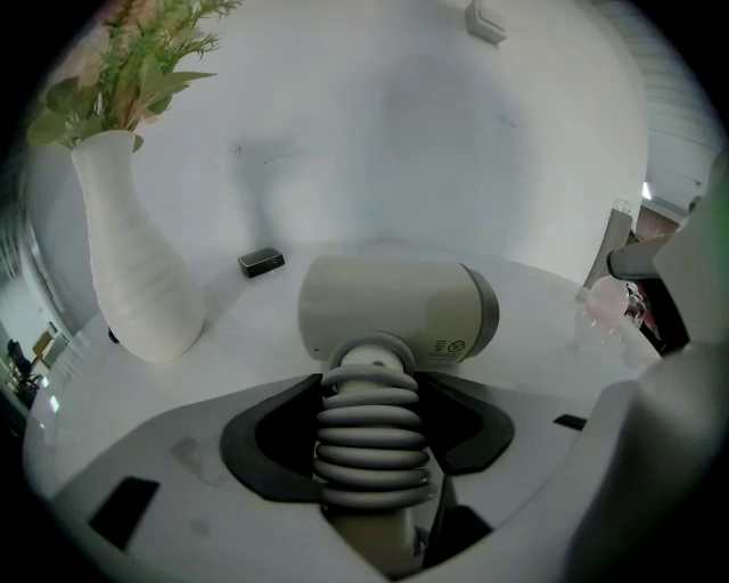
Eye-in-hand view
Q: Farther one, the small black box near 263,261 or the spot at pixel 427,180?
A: the spot at pixel 427,180
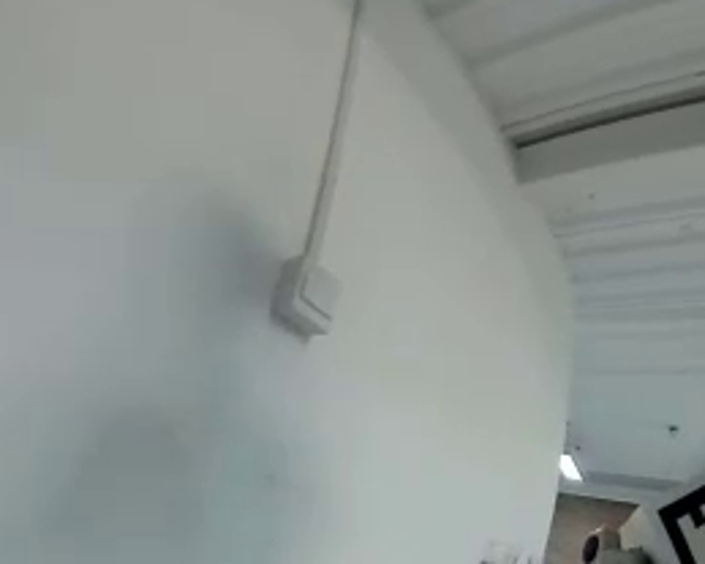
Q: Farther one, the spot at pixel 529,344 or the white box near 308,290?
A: the spot at pixel 529,344
